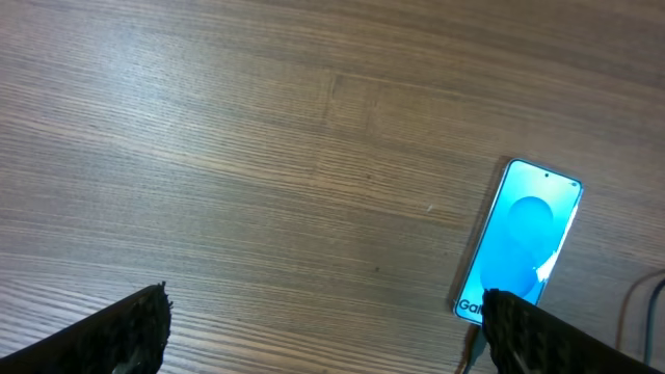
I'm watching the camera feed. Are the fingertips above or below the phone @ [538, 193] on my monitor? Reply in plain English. The fingertips appear below the phone @ [538, 193] in the image.
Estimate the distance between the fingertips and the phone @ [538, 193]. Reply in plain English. The gap between the jaw tips and the phone @ [538, 193] is about 0.262 meters.
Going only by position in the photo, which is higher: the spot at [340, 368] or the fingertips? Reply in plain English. The fingertips are higher in the photo.
